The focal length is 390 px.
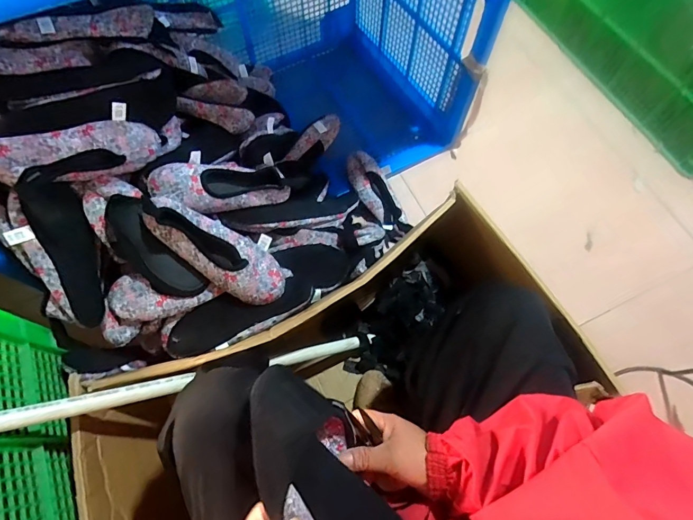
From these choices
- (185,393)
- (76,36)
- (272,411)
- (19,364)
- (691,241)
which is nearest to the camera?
(272,411)

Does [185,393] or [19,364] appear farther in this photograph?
[19,364]

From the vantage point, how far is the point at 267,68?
122.1 cm

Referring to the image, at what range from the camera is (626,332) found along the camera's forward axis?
4.258 feet

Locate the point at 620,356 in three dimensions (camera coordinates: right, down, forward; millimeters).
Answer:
(923, 324, 1332)

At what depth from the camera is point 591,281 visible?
1326 millimetres

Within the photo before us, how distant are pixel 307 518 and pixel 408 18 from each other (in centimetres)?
113.7

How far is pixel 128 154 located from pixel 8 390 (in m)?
0.40

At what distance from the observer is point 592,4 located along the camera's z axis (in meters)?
1.28

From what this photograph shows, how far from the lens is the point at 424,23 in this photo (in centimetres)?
100.3

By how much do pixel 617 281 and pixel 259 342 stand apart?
3.880 feet

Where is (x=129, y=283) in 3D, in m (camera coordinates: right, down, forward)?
(-0.373, 0.040, 0.678)

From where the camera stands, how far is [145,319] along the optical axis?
677 mm

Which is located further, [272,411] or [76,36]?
[76,36]

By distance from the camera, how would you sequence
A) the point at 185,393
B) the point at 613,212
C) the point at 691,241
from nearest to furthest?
the point at 185,393
the point at 691,241
the point at 613,212

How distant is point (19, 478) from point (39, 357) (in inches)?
7.64

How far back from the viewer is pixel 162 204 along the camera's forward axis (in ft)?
2.10

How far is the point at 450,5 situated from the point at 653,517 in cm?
98.7

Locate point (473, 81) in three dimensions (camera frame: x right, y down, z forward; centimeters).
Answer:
(30.3, -42.6, 94.1)

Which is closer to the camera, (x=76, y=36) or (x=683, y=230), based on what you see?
(x=76, y=36)

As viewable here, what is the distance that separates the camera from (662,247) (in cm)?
111.8

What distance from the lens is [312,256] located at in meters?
0.80

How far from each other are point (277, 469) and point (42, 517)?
414mm
